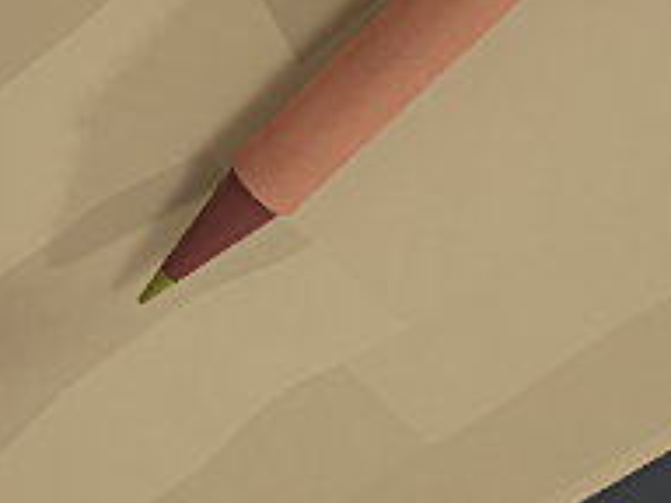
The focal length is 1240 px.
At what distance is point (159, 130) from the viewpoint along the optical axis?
19.0cm

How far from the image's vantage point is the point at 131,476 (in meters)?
0.227

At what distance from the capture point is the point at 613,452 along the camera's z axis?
23.2 centimetres

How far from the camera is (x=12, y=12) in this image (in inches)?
7.02

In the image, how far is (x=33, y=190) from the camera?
0.194 metres

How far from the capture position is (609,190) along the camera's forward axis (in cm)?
20.2
